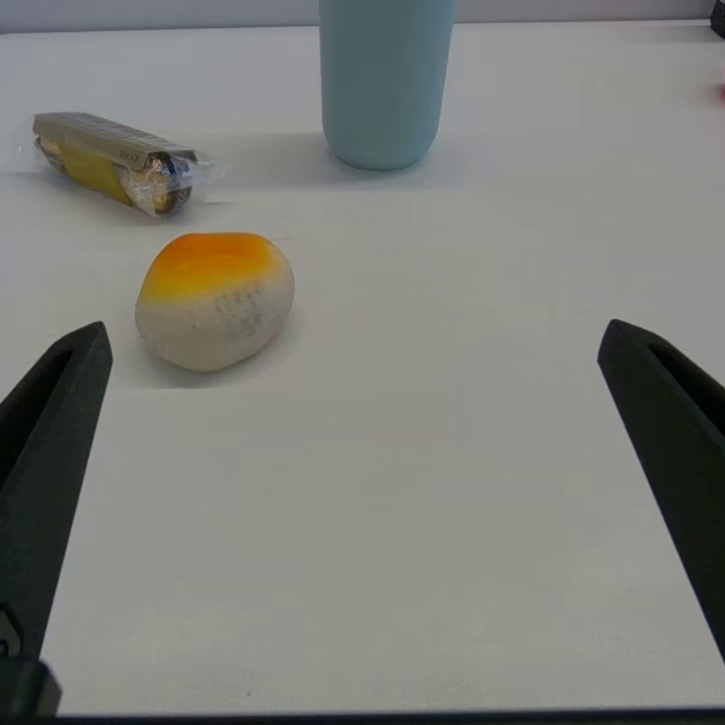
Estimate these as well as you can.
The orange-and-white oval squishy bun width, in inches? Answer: Looks like 2.4 inches.
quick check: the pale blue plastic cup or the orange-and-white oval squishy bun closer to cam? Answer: The orange-and-white oval squishy bun.
